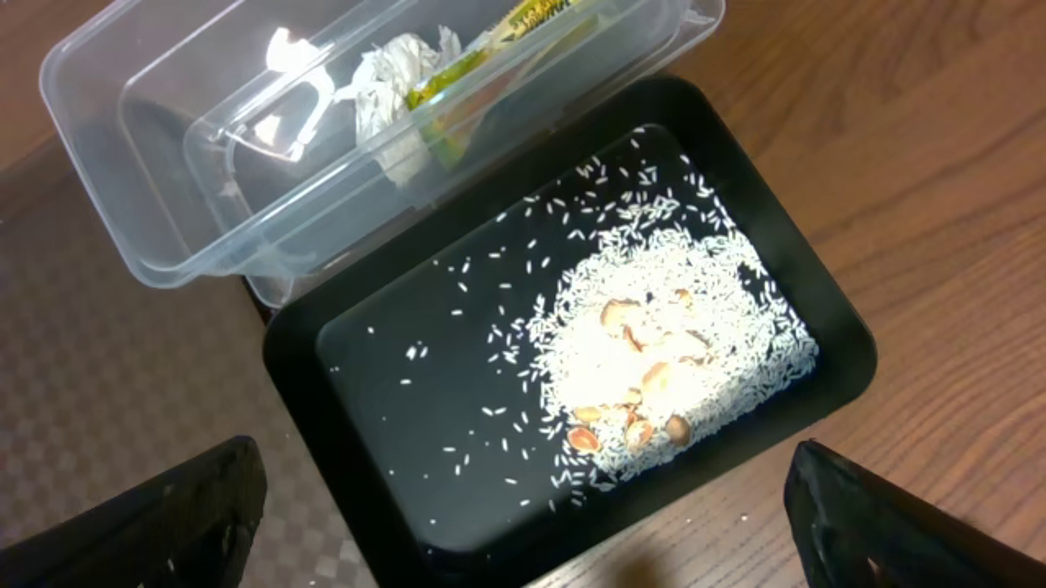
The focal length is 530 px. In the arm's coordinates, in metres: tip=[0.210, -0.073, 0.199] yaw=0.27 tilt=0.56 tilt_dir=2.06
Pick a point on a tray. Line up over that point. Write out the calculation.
Tray: at (409, 394)
Where the gripper would land: (569, 396)
Gap right in the picture: about -0.094 m
Gap up in the picture: about -0.001 m
Picture right, in the arm's axes = (cos(yaw), sin(yaw)) = (cos(0.27), sin(0.27)) = (0.964, 0.267)
Picture up, in the arm's axes = (-sin(yaw), cos(yaw)) = (-0.267, 0.964)
Move = gap right * picture right + gap up * picture up = -0.094 * (0.964, 0.267) + (-0.001) * (-0.267, 0.964) = (-0.090, -0.026) m
New position = tip + move = (0.210, -0.073) + (-0.090, -0.026) = (0.120, -0.099) m
Distance to move = sqrt((-0.090)^2 + (-0.026)^2) = 0.094 m
Lined up before the move (within 0.02 m)? 0.094 >= 0.02, so no
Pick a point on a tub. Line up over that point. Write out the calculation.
Tub: at (147, 180)
Where the gripper would land: (569, 396)
Gap right in the picture: about -0.221 m
Gap up in the picture: about 0.113 m
Picture right, in the arm's axes = (cos(yaw), sin(yaw)) = (cos(0.27), sin(0.27)) = (0.964, 0.267)
Picture up, in the arm's axes = (-sin(yaw), cos(yaw)) = (-0.267, 0.964)
Move = gap right * picture right + gap up * picture up = -0.221 * (0.964, 0.267) + 0.113 * (-0.267, 0.964) = (-0.243, 0.050) m
New position = tip + move = (0.210, -0.073) + (-0.243, 0.050) = (-0.033, -0.023) m
Distance to move = sqrt((-0.243)^2 + 0.050^2) = 0.248 m
Lined up before the move (within 0.02 m)? 0.248 >= 0.02, so no
